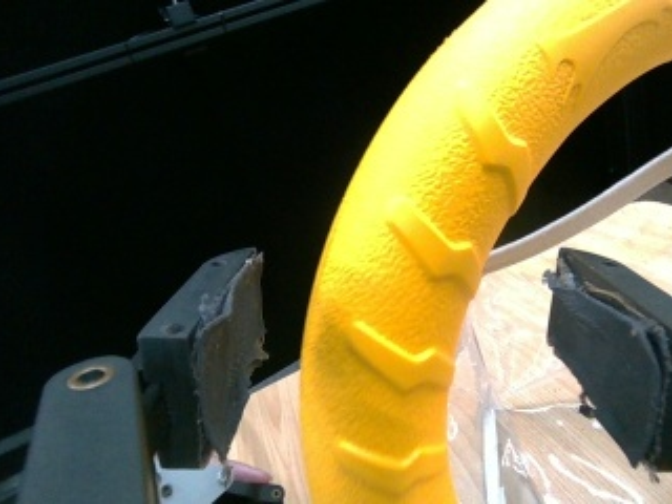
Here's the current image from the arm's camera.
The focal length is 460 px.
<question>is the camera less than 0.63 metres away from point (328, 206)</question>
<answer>No.</answer>
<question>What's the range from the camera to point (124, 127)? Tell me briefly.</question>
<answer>The depth is 0.956 metres.</answer>
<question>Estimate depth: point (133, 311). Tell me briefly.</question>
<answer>It's roughly 1.086 metres from the lens.</answer>
